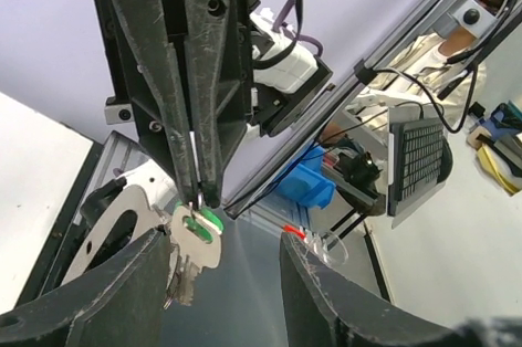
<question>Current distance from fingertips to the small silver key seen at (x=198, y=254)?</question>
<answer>Looks like 1.3 centimeters.</answer>
